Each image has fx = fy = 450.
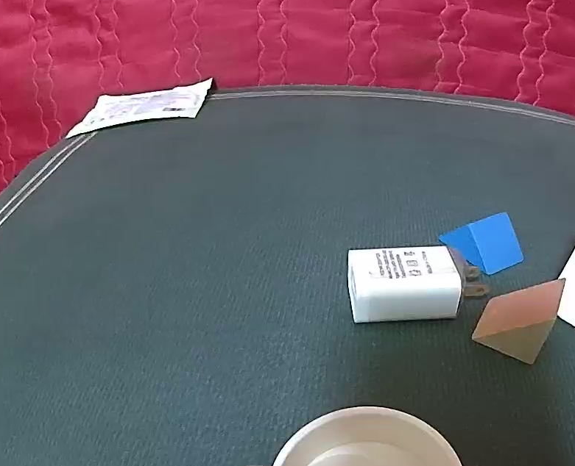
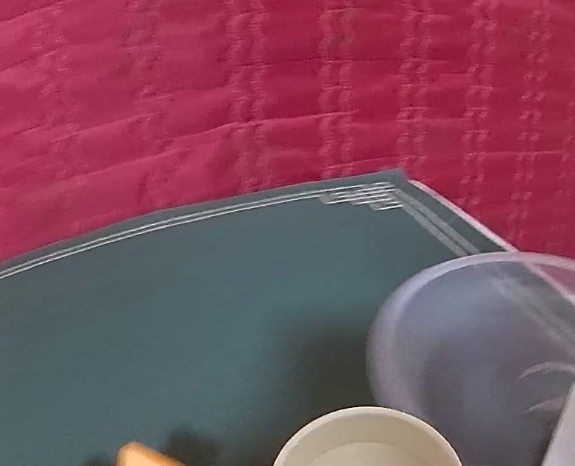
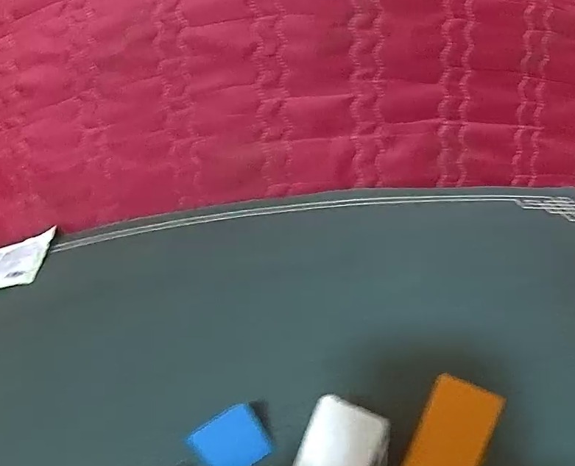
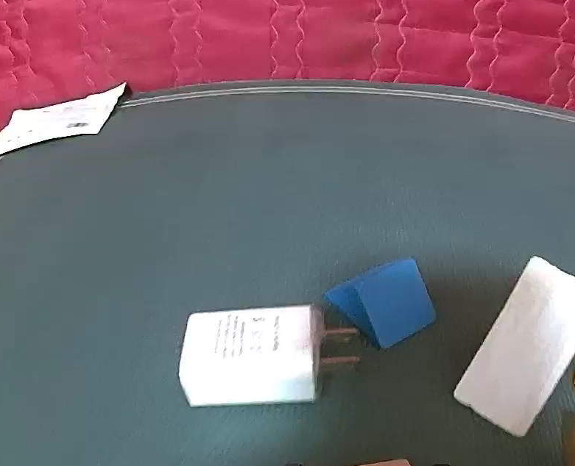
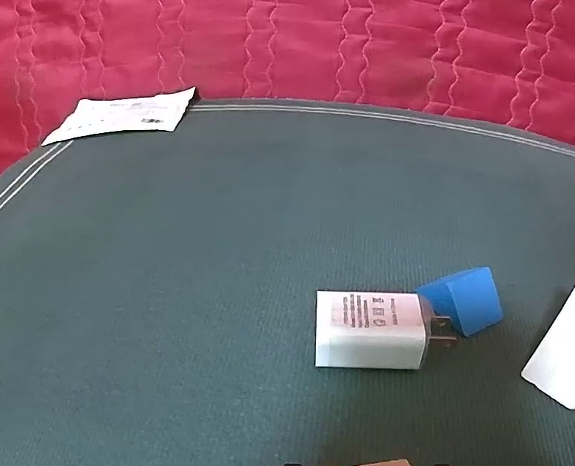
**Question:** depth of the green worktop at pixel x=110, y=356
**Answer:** roughly 0.183 meters

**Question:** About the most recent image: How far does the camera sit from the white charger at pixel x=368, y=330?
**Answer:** roughly 0.165 meters

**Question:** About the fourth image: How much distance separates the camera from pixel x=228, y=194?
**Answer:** roughly 0.265 meters

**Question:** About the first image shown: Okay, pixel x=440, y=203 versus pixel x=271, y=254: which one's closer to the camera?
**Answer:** pixel x=271, y=254

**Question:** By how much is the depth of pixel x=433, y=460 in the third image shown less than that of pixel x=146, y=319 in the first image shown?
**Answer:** 0.030 meters

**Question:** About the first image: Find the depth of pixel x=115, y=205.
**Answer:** roughly 0.292 meters

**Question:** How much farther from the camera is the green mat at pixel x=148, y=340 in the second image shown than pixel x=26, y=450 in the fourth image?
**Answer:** 0.163 meters

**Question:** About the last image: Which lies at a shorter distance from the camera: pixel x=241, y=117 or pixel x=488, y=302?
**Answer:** pixel x=488, y=302

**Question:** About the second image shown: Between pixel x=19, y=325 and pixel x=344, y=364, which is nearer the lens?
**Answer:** pixel x=344, y=364

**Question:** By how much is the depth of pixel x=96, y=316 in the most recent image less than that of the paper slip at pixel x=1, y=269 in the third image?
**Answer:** 0.234 meters

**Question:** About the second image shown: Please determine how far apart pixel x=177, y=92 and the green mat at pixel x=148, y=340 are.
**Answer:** roughly 0.278 meters

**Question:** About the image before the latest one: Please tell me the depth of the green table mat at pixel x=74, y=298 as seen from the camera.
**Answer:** roughly 0.199 meters

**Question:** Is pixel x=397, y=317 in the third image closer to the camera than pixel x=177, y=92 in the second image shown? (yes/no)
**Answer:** yes

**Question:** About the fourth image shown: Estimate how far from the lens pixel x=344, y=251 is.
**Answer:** roughly 0.213 meters

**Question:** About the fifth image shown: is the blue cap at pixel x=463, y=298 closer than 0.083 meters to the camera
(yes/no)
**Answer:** no

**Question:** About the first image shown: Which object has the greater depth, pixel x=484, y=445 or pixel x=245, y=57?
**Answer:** pixel x=245, y=57

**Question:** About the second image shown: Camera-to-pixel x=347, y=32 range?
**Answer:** roughly 0.483 meters

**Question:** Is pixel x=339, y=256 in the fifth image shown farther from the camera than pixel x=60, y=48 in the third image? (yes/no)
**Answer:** no

